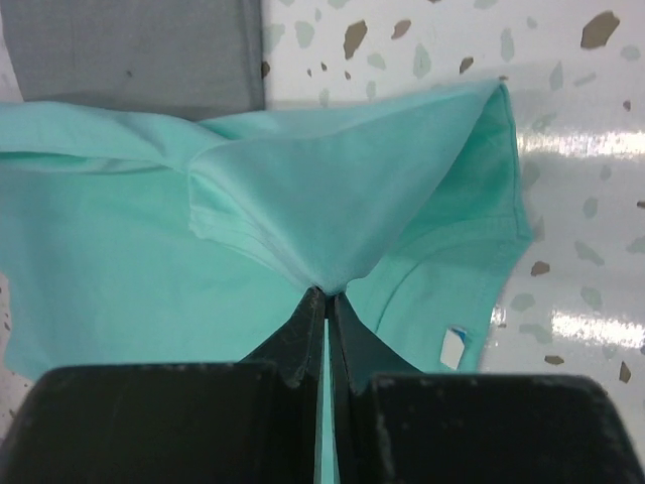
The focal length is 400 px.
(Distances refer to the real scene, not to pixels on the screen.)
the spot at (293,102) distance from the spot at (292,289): 14.3cm.
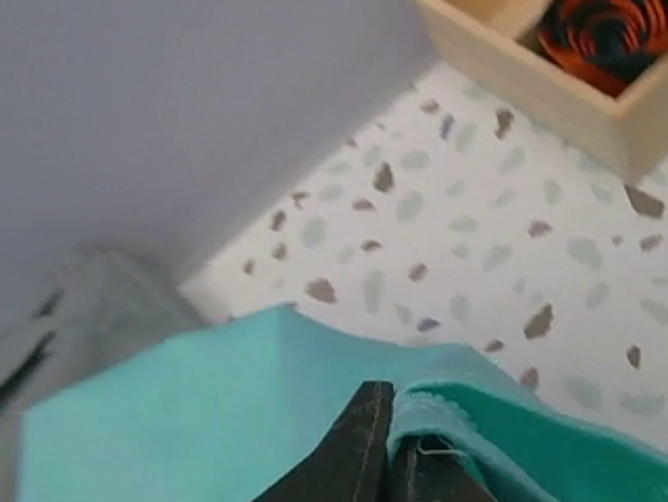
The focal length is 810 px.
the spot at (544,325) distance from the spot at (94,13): 26.4cm.
